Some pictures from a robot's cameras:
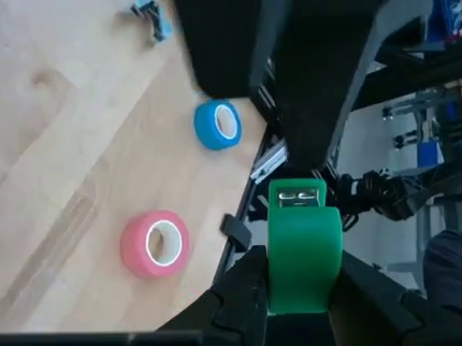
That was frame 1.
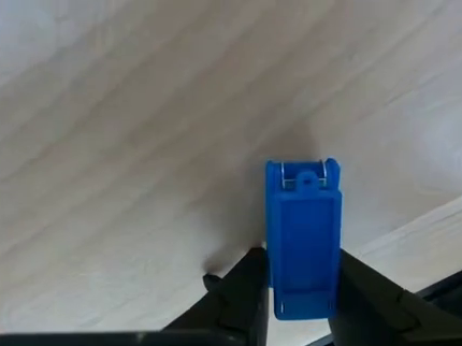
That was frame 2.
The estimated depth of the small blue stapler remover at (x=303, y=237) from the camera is 8.2 cm.
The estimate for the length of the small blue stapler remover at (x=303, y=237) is 3.9 cm.
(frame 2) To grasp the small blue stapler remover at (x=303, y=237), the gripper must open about 1.7 cm.
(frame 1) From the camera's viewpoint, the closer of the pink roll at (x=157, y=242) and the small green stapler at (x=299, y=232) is the small green stapler.
